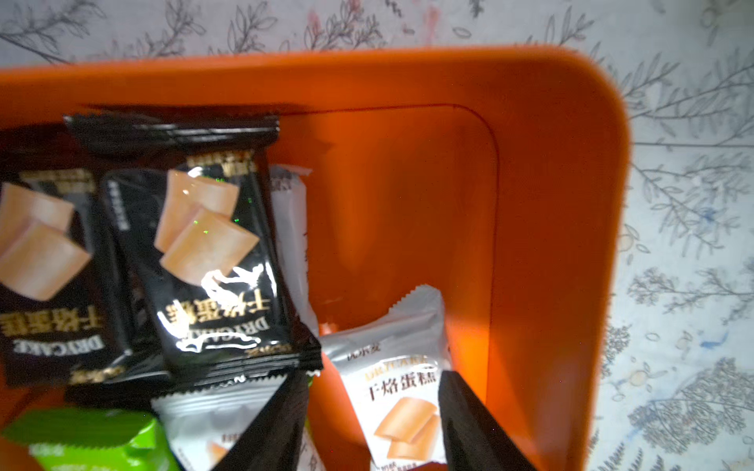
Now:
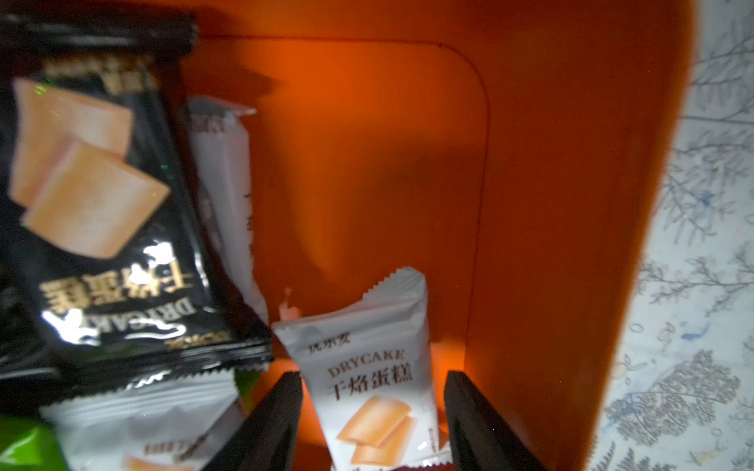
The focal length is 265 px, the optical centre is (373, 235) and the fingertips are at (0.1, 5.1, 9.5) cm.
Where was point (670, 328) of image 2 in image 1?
[687, 336]
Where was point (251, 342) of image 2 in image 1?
[306, 352]
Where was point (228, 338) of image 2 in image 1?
[290, 348]
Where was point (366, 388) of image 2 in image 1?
[396, 390]
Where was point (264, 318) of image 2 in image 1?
[315, 332]
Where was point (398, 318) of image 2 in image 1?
[420, 329]
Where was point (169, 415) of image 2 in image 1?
[239, 411]
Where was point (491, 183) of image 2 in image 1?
[502, 212]
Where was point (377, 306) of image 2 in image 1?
[401, 318]
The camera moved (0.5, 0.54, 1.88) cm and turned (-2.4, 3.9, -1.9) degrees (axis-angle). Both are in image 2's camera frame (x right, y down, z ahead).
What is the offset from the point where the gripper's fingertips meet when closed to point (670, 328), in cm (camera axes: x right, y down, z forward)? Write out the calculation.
Match in image 1: (687, 336)
Lens distortion: small
Without the rotation = (687, 336) rotated by (2.4, -3.9, 1.9) degrees = (640, 326)
Disparity in x = 640 − 670 = -30 px
Pixels from centre = 640 − 373 = 267 px
Depth = (focal length × move right − pixels from centre × move ahead) / disparity = (265 × 0.5 − 267 × 1.88) / (-30) = (132.5 − 501.96) / (-30) = -369.46 / (-30) = 12.3 cm
Right of the camera ≈ 13.9 cm
Down from the camera ≈ 4.0 cm
From the fingertips = (right, down, depth) − fingertips = (13.9, 4.0, 12.3) − (0.1, 5.1, 9.5) = (13.8, -1.1, 2.8) cm
Would the fingertips close on that exact spot? no
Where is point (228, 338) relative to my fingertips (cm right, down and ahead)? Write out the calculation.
Match in image 1: (290, 348)
Lens distortion: small
Without the rotation = (290, 348) rotated by (2.4, -3.9, 1.9) degrees = (268, 335)
Disparity in x = 268 − 228 = 40 px
Pixels from centre = 268 − 373 = -105 px
Depth = (focal length × move right − pixels from centre × move ahead) / disparity = (265 × 0.5 − (-105) × 1.88) / 40 = (132.5 − (-197.4)) / 40 = 329.9 / 40 = 8.2 cm
Right of the camera ≈ -4.5 cm
Down from the camera ≈ 3.0 cm
From the fingertips = (right, down, depth) − fingertips = (-4.5, 3.0, 8.2) − (0.1, 5.1, 9.5) = (-4.6, -2.1, -1.3) cm
Would the fingertips close on that exact spot? no
